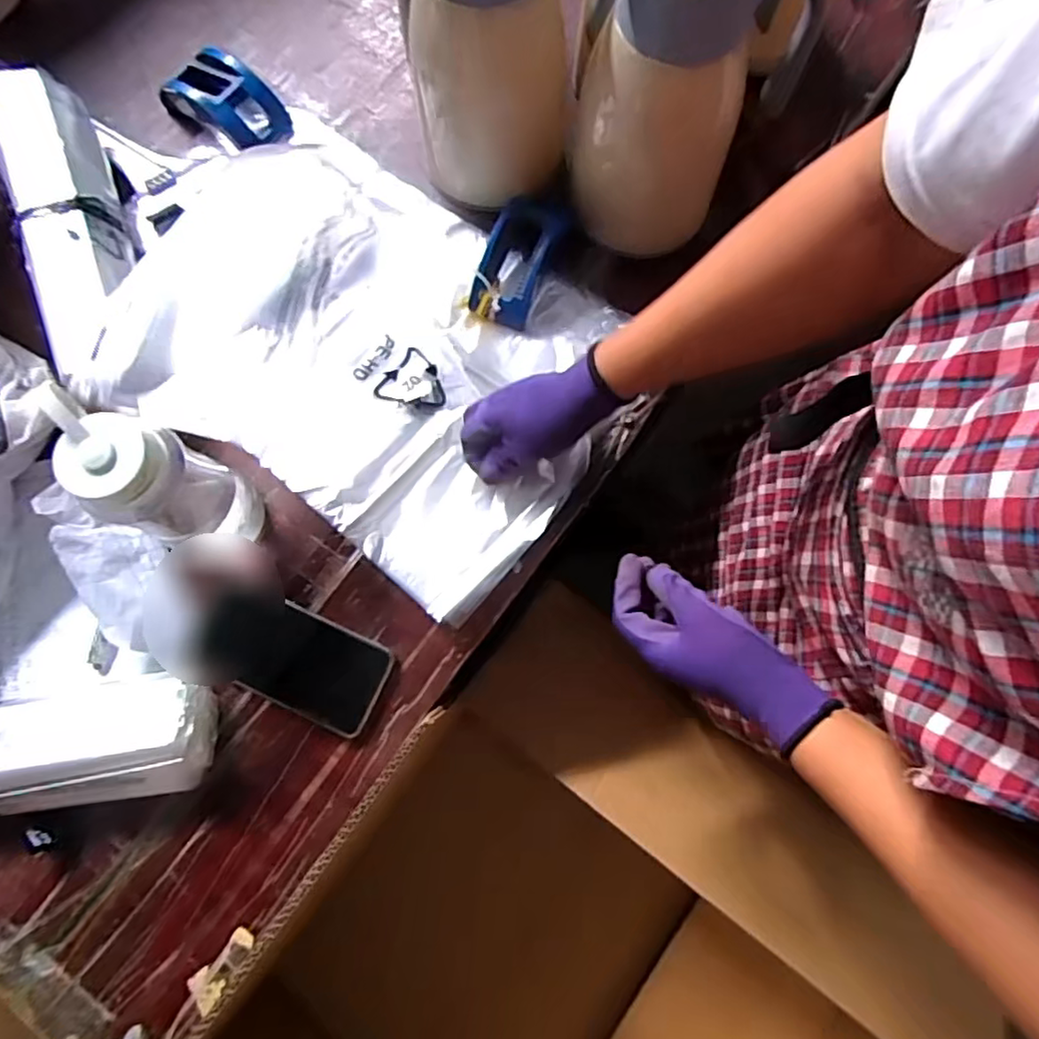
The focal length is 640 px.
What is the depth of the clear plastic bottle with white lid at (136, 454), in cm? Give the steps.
Endpoints: (33, 392), (265, 533)
Real size ≈ 20.5 cm
Size in the image = √((265 - 33)² + (533 - 392)²) = 271 px
Depth = focal length × real size / size in the image = 640 × 20.5 / 271 = 48.4 cm
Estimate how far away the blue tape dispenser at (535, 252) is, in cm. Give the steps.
Endpoints: (550, 197), (489, 322)
Real size ≈ 13.4 cm
Size in the image = √((550 - 489)² + (322 - 197)²) = 139 px
Depth = focal length × real size / size in the image = 640 × 13.4 / 139 = 61.7 cm
